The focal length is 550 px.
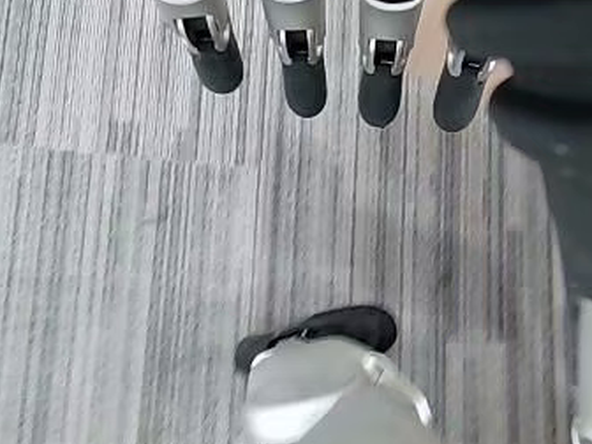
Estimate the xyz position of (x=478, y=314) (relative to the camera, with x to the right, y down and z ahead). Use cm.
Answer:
(21.5, 10.9, 63.2)

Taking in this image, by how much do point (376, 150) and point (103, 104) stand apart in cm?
31.3

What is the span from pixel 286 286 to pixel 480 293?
229 mm

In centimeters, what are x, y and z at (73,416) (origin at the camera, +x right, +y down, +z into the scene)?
(-23.0, 20.2, 58.6)

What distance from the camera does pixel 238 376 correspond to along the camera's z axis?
0.601m

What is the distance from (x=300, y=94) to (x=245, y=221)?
44.5 centimetres

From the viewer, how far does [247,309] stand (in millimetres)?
615

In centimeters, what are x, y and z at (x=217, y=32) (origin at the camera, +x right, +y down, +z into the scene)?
(-2.0, -5.0, 15.2)

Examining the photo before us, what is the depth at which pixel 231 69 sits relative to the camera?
0.172m

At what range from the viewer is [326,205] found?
0.641m

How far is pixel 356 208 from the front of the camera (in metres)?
0.642

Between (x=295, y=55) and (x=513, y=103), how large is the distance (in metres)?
0.117

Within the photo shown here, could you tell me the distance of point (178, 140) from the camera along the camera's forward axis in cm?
64.3

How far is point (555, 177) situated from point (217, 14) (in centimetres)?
10.5

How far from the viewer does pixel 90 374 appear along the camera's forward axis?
0.595m

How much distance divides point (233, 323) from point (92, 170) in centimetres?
22.9

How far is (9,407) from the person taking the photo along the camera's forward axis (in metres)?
0.584

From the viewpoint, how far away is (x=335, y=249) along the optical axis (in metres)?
0.633
